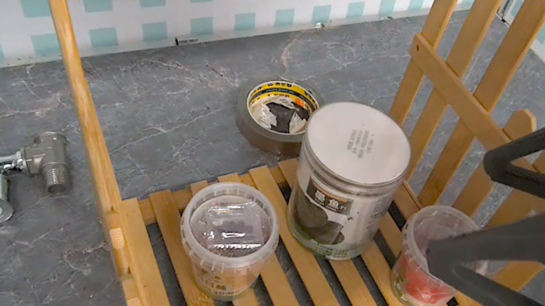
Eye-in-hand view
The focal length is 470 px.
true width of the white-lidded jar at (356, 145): 8 centimeters.
